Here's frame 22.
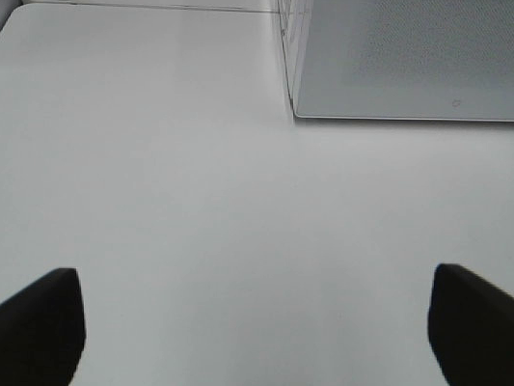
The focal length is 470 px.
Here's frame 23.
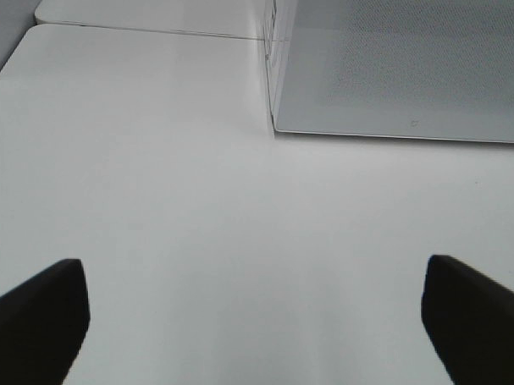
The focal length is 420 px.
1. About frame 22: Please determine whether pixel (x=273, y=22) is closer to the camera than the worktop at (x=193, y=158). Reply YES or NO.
NO
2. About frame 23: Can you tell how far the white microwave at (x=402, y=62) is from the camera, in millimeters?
451 mm
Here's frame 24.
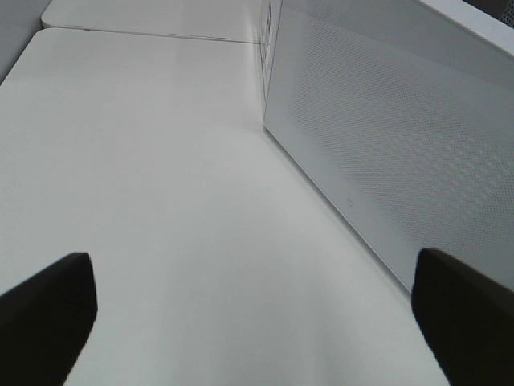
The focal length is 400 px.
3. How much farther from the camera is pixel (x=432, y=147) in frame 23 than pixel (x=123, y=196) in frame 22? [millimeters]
84 mm
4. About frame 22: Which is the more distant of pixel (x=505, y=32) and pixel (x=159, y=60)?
pixel (x=159, y=60)
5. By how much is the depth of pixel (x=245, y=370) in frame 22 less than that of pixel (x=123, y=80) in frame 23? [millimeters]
221 mm
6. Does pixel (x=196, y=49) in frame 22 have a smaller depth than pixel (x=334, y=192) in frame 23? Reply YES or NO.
NO
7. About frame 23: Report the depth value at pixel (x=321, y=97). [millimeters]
480 mm
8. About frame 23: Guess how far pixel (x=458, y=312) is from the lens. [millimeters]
105 mm
